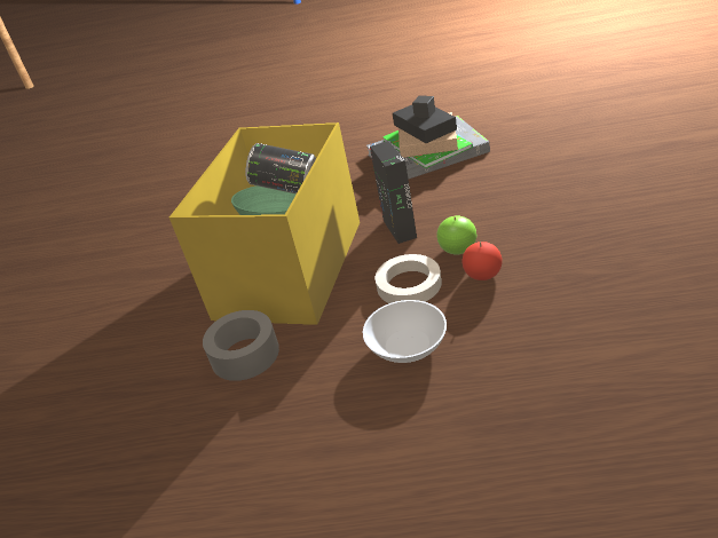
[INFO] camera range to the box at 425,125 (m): 1.46
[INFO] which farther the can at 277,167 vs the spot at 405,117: spot at 405,117
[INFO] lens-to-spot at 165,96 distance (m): 2.13
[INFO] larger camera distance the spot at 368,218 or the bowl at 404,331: spot at 368,218
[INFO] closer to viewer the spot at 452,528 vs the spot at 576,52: spot at 452,528
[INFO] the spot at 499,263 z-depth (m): 1.15
